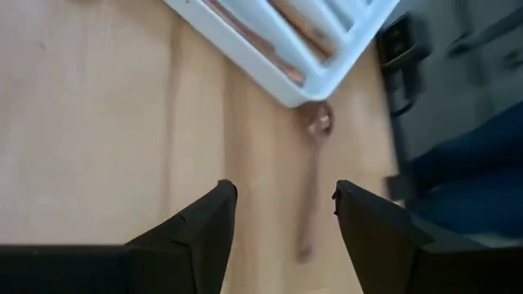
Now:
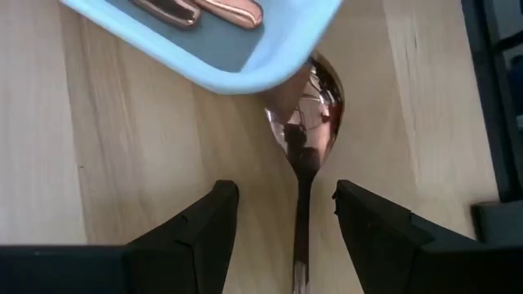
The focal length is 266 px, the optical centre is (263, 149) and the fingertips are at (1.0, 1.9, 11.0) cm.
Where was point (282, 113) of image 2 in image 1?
[310, 121]
